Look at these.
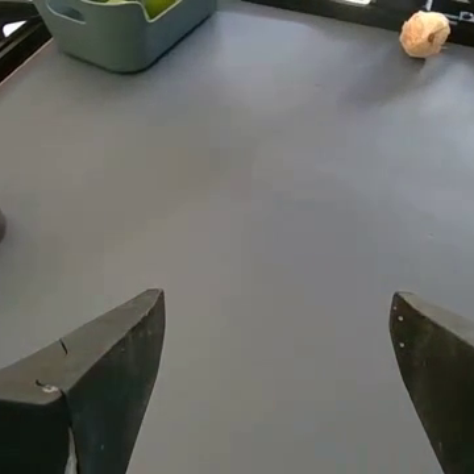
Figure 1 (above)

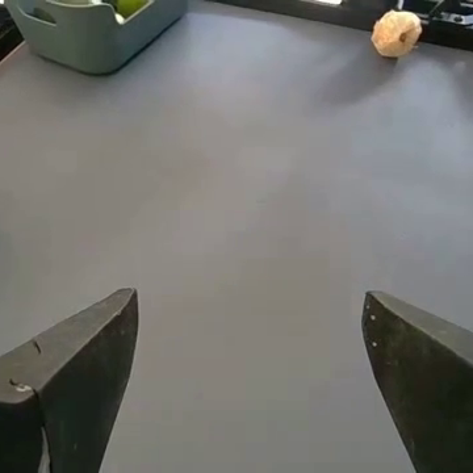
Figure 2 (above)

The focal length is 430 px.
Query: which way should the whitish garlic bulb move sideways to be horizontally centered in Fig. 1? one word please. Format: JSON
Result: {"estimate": "left"}
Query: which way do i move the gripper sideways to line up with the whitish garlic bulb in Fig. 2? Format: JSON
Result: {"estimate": "right"}
